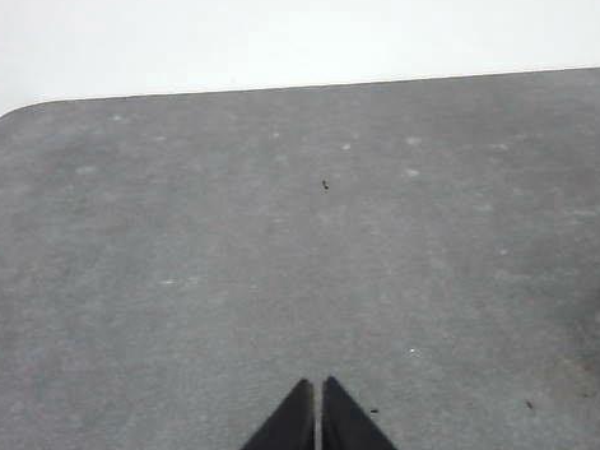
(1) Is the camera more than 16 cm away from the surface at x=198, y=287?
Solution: Yes
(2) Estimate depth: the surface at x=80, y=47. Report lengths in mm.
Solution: 664 mm
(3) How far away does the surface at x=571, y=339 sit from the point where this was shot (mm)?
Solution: 301 mm
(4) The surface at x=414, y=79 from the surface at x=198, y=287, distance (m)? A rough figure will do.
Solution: 0.46 m
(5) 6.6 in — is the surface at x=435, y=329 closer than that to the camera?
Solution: No
